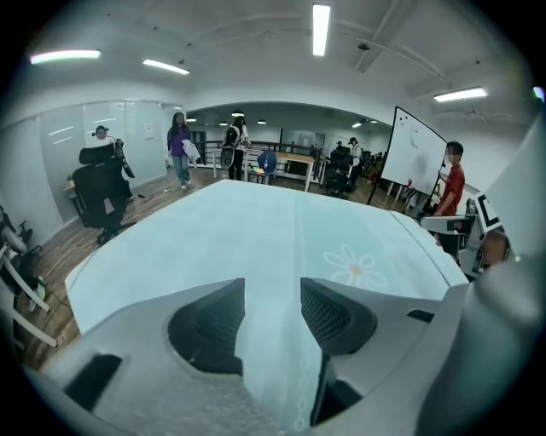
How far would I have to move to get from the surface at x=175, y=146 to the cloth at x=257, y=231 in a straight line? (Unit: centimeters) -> 285.2 centimeters
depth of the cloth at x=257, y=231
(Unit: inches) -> 13.6 inches
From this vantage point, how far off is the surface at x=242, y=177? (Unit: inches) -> 111.1 inches
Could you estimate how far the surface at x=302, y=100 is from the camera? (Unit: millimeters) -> 2591 millimeters
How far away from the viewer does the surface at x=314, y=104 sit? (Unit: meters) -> 2.570 meters
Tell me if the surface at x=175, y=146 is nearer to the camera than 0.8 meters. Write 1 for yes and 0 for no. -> 0
